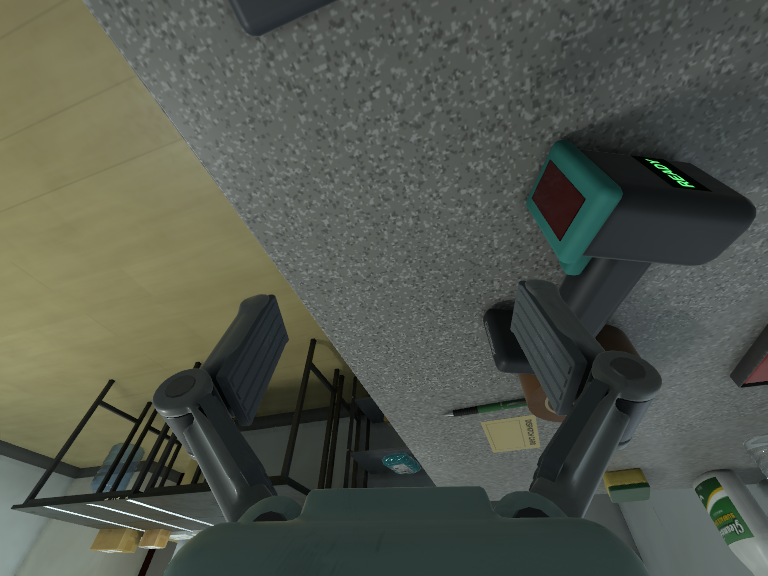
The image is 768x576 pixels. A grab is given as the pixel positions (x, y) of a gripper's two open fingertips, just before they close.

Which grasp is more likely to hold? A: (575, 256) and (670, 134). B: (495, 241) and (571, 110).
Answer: A

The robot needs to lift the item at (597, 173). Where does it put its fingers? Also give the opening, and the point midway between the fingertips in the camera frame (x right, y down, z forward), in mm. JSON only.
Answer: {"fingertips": [[596, 258], [685, 130]], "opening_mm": 82, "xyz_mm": [146, -49, 189]}

